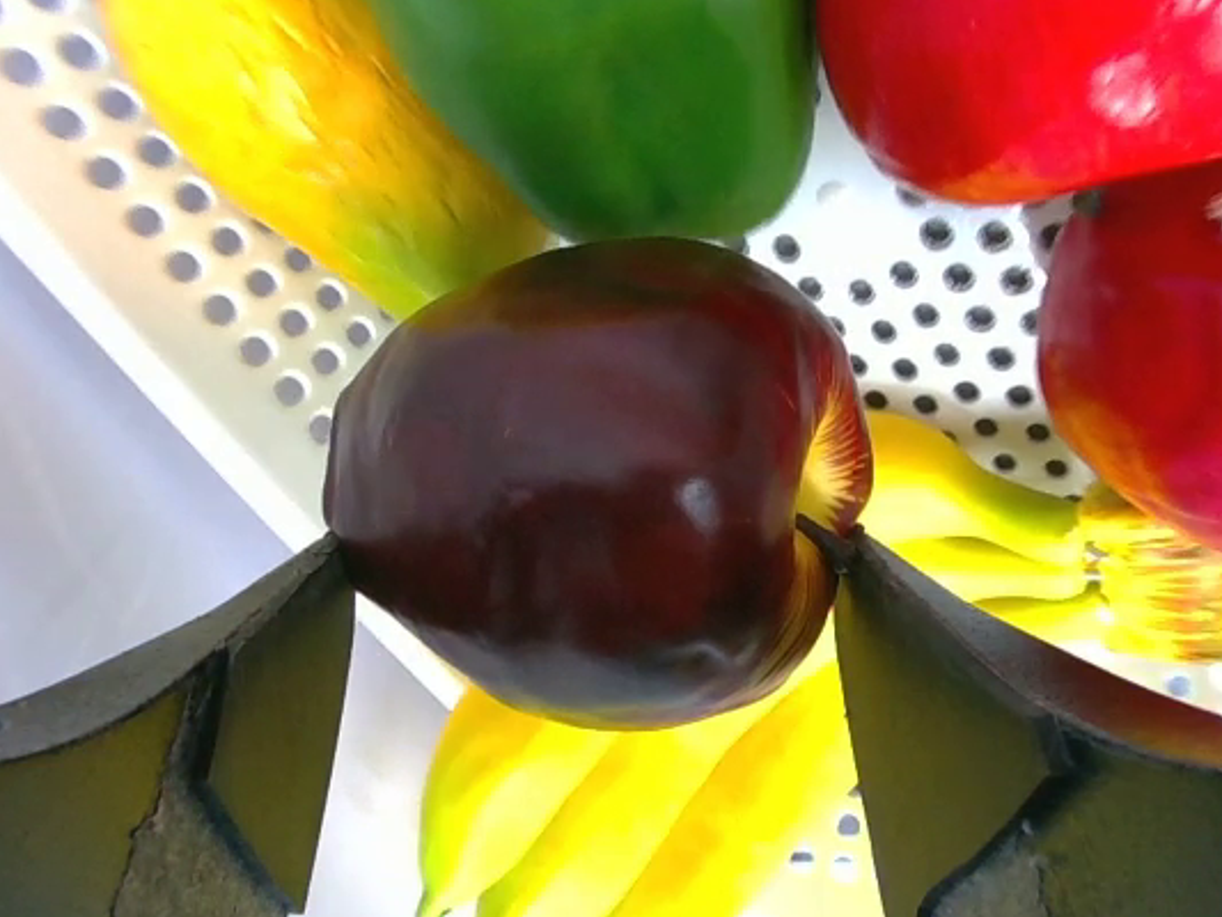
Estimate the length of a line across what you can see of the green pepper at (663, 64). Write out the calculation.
Real size ≈ 6.5 cm
Edge pixels: (402, 64), (812, 64)
Size in pixels = 812 - 402 = 410 px
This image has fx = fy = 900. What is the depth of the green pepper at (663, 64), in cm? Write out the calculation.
Distance = focal length × real size / size in pixels = 900 × 6.5 / 410 = 14.3 cm
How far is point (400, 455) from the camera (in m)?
0.12
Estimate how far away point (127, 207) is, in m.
0.19
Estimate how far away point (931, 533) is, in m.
0.21
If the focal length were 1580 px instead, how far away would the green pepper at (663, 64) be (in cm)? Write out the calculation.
Distance = focal length × real size / size in pixels = 1580 × 6.5 / 410 = 25.0 cm
